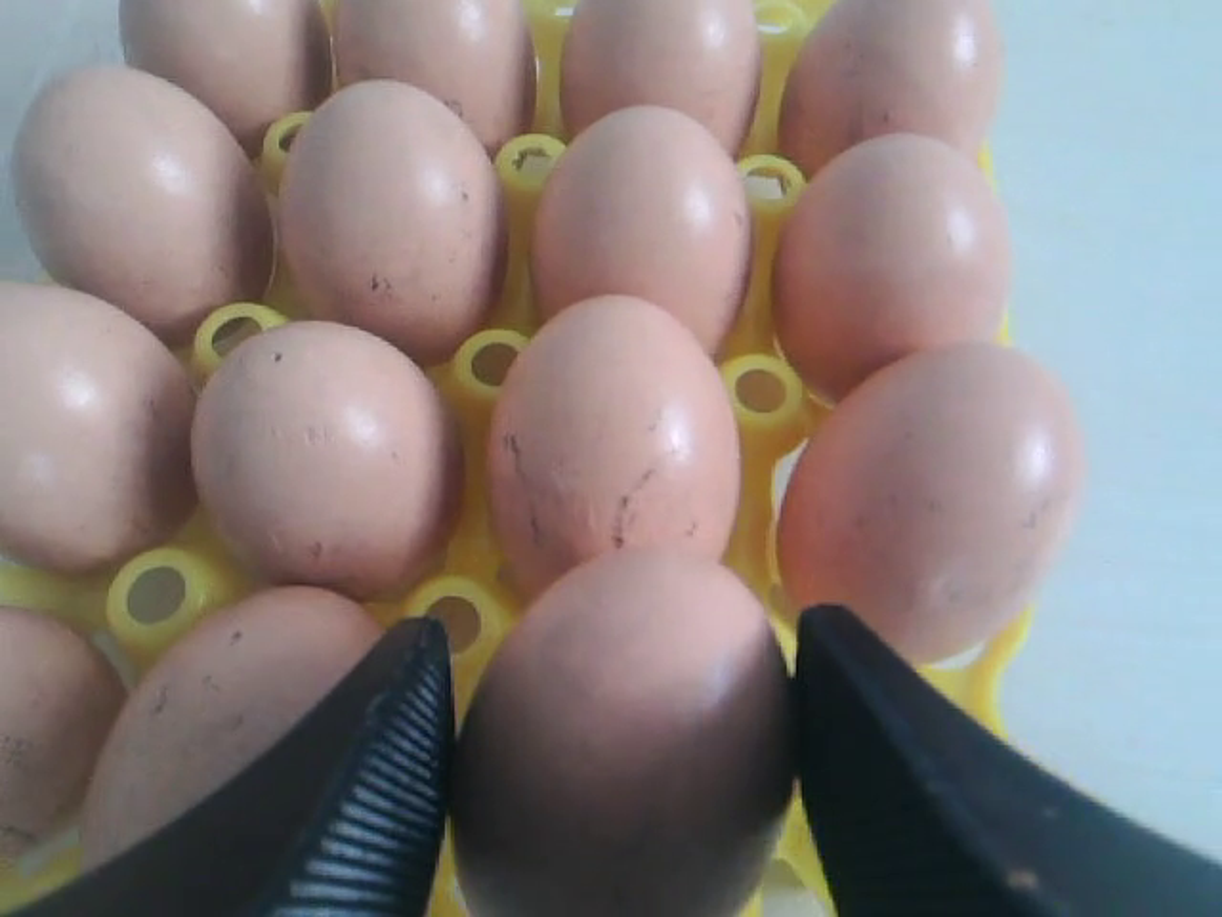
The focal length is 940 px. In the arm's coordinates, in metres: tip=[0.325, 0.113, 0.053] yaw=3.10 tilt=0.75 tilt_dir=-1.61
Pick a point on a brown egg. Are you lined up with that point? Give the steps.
Brown egg: pixel (623, 763)
Where the gripper would land, going straight down: (620, 686)
Error right in the picture ≈ -0.001 m
Error up in the picture ≈ -0.010 m
Picture right, in the arm's axes = (cos(yaw), sin(yaw)) = (cos(3.10), sin(3.10)) = (-0.999, 0.042)
Picture up, in the arm's axes = (-sin(yaw), cos(yaw)) = (-0.042, -0.999)
Move = error right × picture right + error up × picture up = -0.001 × (-0.999, 0.042) + (-0.010) × (-0.042, -0.999) = (0.001, 0.010) m
Target = tip + move = (0.325, 0.113) + (0.001, 0.010) = (0.326, 0.123) m
Distance to move = √(0.001² + 0.010²) = 0.010 m
Lined up (within 0.02 m)? 0.010 < 0.02, so yes
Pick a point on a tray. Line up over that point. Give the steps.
Tray: pixel (485, 363)
Where the gripper would land, going straight down: (620, 686)
Error right in the picture ≈ -0.025 m
Error up in the picture ≈ 0.061 m
Picture right, in the arm's axes = (cos(yaw), sin(yaw)) = (cos(3.10), sin(3.10)) = (-0.999, 0.042)
Picture up, in the arm's axes = (-sin(yaw), cos(yaw)) = (-0.042, -0.999)
Move = error right × picture right + error up × picture up = -0.025 × (-0.999, 0.042) + 0.061 × (-0.042, -0.999) = (0.022, -0.062) m
Target = tip + move = (0.325, 0.113) + (0.022, -0.062) = (0.347, 0.051) m
Distance to move = √(0.022² + (-0.062)²) = 0.066 m
Lined up already (within 0.02 m)? 0.066 ≥ 0.02, so no
